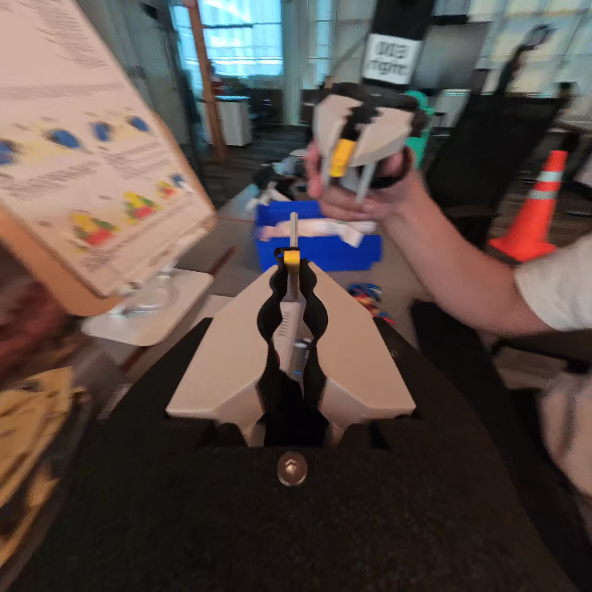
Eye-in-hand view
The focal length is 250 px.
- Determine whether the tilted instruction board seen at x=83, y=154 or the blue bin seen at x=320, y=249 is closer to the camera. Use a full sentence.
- Comparing the tilted instruction board seen at x=83, y=154 and the blue bin seen at x=320, y=249, the smaller distance from the camera belongs to the tilted instruction board.
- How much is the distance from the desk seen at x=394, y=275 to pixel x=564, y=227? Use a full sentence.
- Between the desk seen at x=394, y=275 and pixel x=564, y=227, the distance is 3039 mm.
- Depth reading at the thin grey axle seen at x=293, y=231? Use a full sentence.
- The thin grey axle seen at x=293, y=231 lies at roughly 155 mm from the camera.
